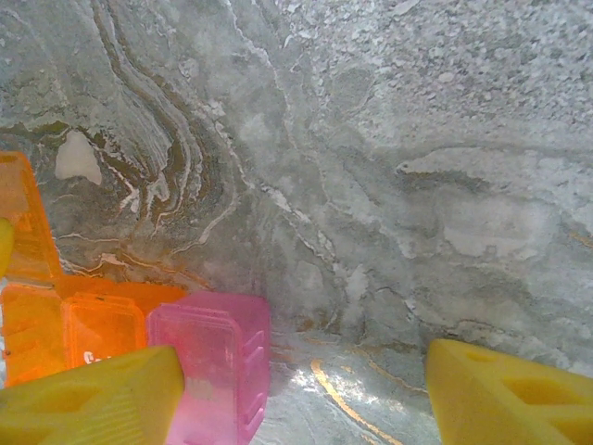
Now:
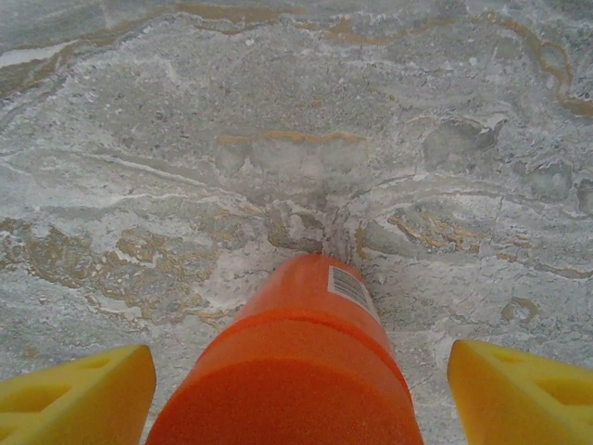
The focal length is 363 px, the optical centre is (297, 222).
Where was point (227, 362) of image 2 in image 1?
moved
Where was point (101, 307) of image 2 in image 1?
out of view
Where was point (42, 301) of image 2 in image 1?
out of view
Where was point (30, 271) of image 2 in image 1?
out of view
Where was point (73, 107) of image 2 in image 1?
out of view
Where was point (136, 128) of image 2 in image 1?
out of view
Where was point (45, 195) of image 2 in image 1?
out of view
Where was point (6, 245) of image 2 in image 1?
out of view
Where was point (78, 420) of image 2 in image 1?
on the gripper
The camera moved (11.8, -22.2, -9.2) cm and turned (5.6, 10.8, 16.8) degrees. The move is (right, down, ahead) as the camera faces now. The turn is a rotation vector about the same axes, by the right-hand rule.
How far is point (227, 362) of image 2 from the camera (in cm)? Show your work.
Match in image 1: it moved, so can't triangulate
Depth ≈ 6.4 cm
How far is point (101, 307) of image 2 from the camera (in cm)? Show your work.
Match in image 1: out of view, so can't triangulate
Depth ≈ 17.8 cm
